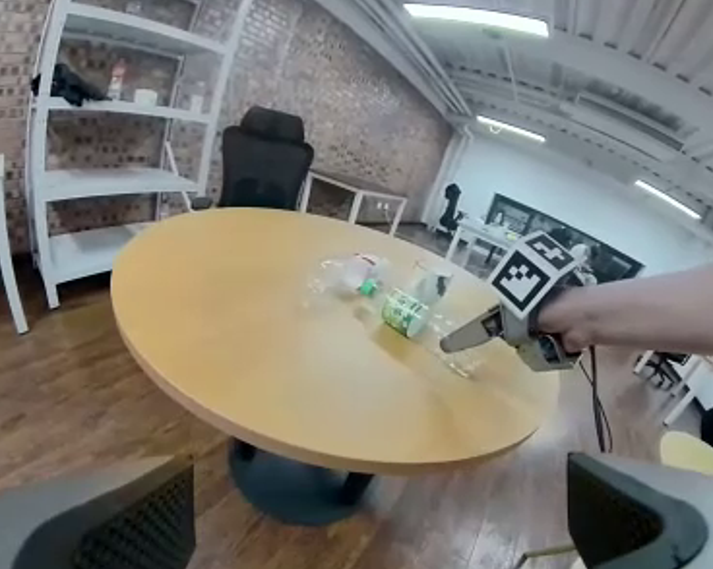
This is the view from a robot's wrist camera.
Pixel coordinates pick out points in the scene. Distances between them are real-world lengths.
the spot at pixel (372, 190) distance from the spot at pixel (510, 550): 3195 millimeters.
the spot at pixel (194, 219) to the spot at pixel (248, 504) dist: 853 millimeters.
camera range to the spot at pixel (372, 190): 3180 millimeters.
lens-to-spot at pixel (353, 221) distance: 3132 millimeters.
